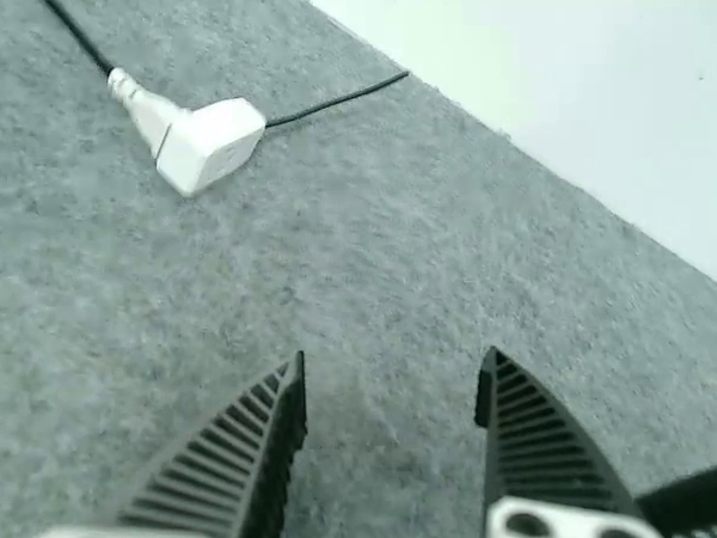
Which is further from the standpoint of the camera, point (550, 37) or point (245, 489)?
point (550, 37)

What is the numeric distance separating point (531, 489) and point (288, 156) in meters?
0.180

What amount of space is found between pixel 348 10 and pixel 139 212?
223 millimetres

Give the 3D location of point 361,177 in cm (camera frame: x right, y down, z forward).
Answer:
(0.1, -4.3, 25.5)

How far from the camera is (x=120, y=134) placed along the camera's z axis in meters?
0.197

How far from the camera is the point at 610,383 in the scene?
0.277 metres

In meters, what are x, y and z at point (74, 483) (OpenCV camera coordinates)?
(-0.076, 0.057, 0.144)

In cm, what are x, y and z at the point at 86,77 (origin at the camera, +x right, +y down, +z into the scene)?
(-10.1, -7.1, 20.1)

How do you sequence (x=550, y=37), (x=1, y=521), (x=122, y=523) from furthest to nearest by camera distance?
(x=550, y=37) → (x=1, y=521) → (x=122, y=523)

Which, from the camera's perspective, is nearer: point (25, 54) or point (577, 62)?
point (25, 54)

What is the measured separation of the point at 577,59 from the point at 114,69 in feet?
0.907

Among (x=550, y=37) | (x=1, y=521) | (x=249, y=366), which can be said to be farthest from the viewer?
(x=550, y=37)

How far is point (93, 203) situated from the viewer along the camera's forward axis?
18.0 centimetres

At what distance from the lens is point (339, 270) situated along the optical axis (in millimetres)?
220

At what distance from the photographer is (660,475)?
27.2 centimetres

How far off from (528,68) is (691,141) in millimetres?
124

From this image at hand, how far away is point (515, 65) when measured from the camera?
0.351 m

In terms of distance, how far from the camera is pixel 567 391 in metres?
0.257

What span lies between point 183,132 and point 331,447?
0.120 metres

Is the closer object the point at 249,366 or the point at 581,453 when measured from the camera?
the point at 581,453

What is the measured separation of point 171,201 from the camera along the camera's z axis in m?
0.196

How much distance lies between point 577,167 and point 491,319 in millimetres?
199

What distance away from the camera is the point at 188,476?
0.284 ft
